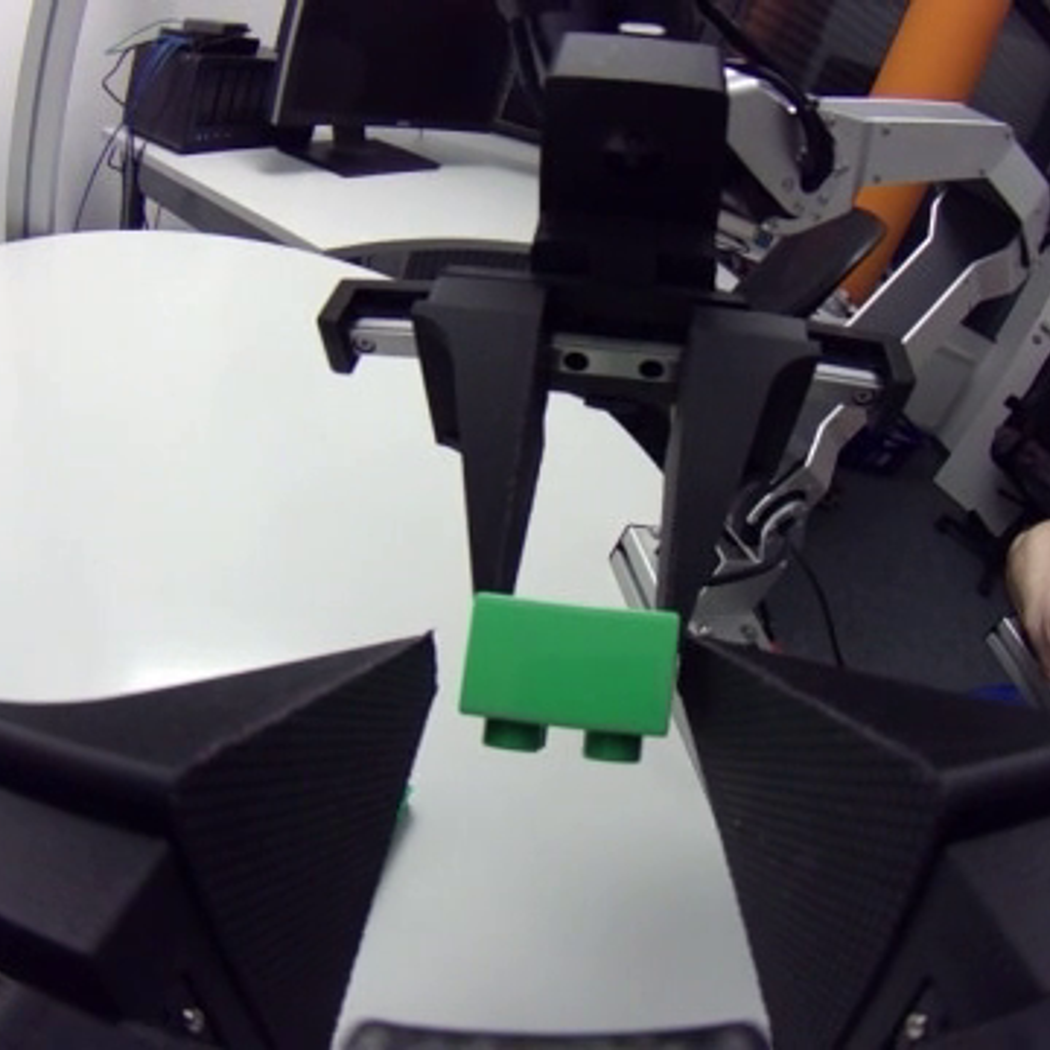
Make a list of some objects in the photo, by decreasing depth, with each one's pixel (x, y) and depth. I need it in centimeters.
orange pillar: [940, 48], 160.3 cm
white desk: [485, 191], 132.9 cm
black office chair: [797, 275], 102.9 cm
black computer monitor: [348, 68], 96.1 cm

